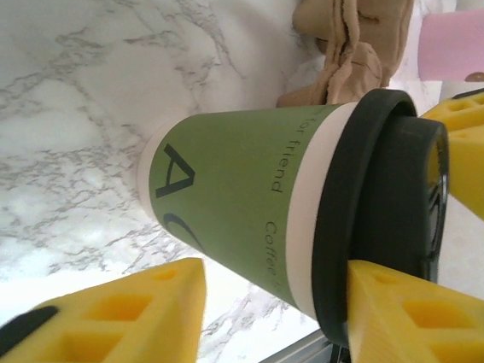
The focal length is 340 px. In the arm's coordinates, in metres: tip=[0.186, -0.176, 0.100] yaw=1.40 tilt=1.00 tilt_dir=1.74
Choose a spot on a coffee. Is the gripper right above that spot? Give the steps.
Coffee: at (239, 190)
Where the gripper would land: (275, 276)
Gap right in the picture: about 0.009 m (measured parallel to the ground, though from here the point appears left of the landing spot)
Gap up in the picture: about 0.020 m
Picture right, in the arm's axes = (cos(yaw), sin(yaw)) = (cos(1.40), sin(1.40)) = (0.170, 0.985)
Picture up, in the arm's axes = (-sin(yaw), cos(yaw)) = (-0.985, 0.170)
Move = gap right * picture right + gap up * picture up = 0.009 * (0.170, 0.985) + 0.020 * (-0.985, 0.170) = (-0.018, 0.012) m
Target = tip + move = (0.186, -0.176) + (-0.018, 0.012) = (0.168, -0.164) m
Distance to move = sqrt((-0.018)^2 + 0.012^2) = 0.022 m
Lined up (within 0.02 m)? 0.022 >= 0.02, so no
